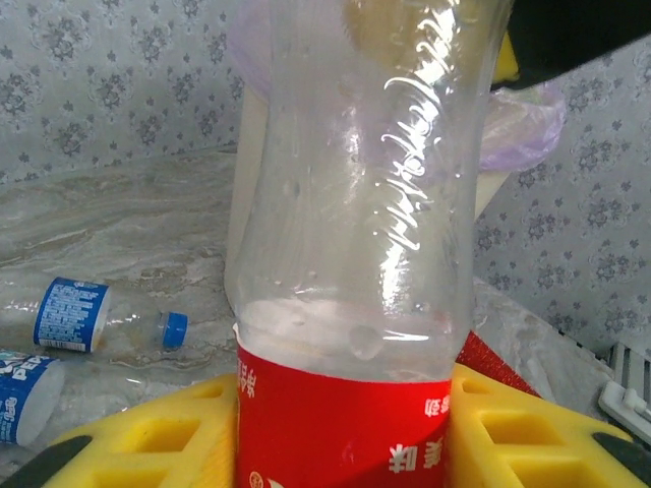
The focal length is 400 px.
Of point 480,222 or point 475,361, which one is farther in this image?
point 480,222

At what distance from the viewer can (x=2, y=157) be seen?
490mm

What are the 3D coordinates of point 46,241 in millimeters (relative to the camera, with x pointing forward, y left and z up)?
(433, 312, 3)

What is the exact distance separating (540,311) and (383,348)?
72.0cm

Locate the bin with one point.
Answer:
(490, 193)

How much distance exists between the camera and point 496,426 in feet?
0.228

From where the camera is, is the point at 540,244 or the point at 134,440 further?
the point at 540,244

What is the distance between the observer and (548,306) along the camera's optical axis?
0.672 m

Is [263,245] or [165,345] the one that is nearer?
[263,245]

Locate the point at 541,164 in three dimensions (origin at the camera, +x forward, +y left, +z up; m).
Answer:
(0.612, -0.326, 0.124)

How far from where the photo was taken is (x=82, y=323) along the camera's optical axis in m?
0.319

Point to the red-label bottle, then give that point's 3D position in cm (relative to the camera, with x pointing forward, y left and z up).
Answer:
(356,254), at (6.5, -0.4, -0.2)

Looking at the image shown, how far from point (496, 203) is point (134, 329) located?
0.573m

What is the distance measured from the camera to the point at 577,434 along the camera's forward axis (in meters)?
0.061

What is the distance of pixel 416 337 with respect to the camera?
0.065 meters

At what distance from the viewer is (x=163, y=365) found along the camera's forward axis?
0.363 meters

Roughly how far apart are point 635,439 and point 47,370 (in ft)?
1.979

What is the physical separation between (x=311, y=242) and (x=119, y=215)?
0.510 meters

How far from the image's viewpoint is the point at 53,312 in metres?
0.312
